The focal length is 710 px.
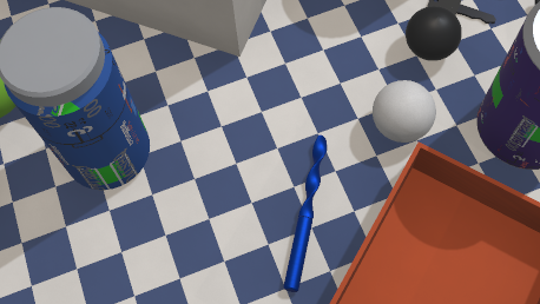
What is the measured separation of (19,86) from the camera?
1.198 feet

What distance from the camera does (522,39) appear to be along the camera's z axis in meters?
0.398

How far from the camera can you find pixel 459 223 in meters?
0.475

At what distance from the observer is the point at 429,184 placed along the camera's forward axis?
486 mm

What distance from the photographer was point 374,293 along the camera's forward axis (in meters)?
0.459

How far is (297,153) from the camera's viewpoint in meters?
0.501

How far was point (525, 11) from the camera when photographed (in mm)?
541

